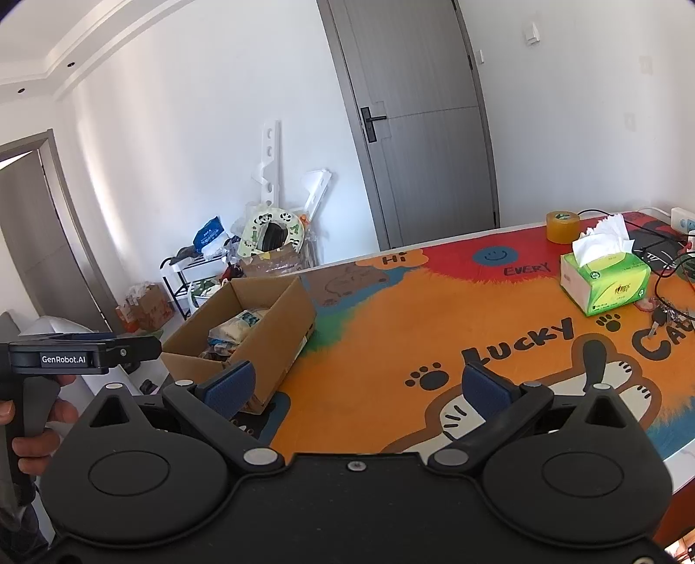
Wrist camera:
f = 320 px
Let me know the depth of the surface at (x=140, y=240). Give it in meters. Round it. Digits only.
2.3
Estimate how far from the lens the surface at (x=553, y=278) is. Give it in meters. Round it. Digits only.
0.5
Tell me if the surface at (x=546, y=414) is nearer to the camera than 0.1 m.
yes
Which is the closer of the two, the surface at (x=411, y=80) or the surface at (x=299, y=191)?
surface at (x=411, y=80)
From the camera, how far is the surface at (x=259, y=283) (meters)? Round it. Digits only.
0.5
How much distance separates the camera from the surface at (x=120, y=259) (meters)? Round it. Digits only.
2.3
